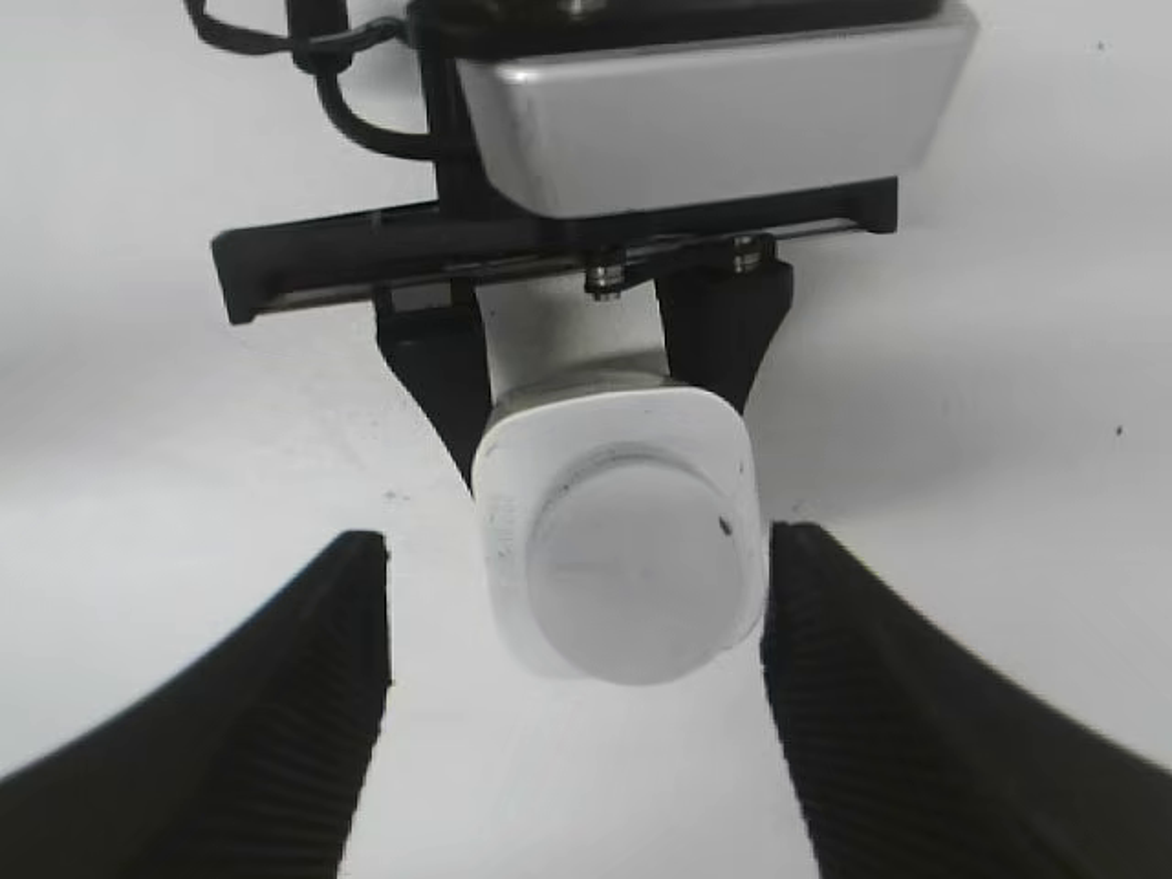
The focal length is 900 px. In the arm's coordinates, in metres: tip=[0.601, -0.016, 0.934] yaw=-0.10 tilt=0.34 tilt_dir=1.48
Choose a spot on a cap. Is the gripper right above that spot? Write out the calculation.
Cap: at (629, 564)
Going straight down, the gripper lands at: (579, 548)
Offset right in the picture ~ 0.007 m
Offset up in the picture ~ -0.003 m
Picture right, in the arm's axes = (cos(yaw), sin(yaw)) = (cos(-0.10), sin(-0.10)) = (0.995, -0.100)
Picture up, in the arm's axes = (-sin(yaw), cos(yaw)) = (0.100, 0.995)
Move = offset right * picture right + offset up * picture up = 0.007 * (0.995, -0.100) + (-0.003) * (0.100, 0.995) = (0.007, -0.004) m
Target = tip + move = (0.601, -0.016) + (0.007, -0.004) = (0.608, -0.020) m
Length of the move = sqrt(0.007**2 + (-0.004)**2) = 0.008 m
Lined up (within 0.02 m)? 0.008 < 0.02, so yes
